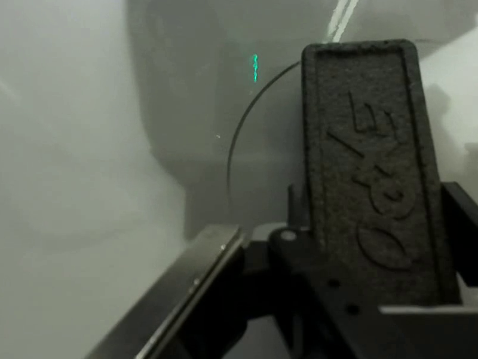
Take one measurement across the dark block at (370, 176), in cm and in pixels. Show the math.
Actual size ≈ 4.5 cm
Opposite edges: (306, 188), (436, 165)
Apparent size = √((436 − 306)² + (188 − 165)²) = 132 px
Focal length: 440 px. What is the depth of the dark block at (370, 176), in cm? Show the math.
Depth = focal length × actual size / apparent size = 440 × 4.5 / 132 = 15.0 cm
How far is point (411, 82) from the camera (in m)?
0.16
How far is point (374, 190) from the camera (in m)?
0.15
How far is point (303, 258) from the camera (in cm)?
10.8
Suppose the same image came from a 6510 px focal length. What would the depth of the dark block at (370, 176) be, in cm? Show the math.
Depth = focal length × actual size / apparent size = 6510 × 4.5 / 132 = 221.9 cm
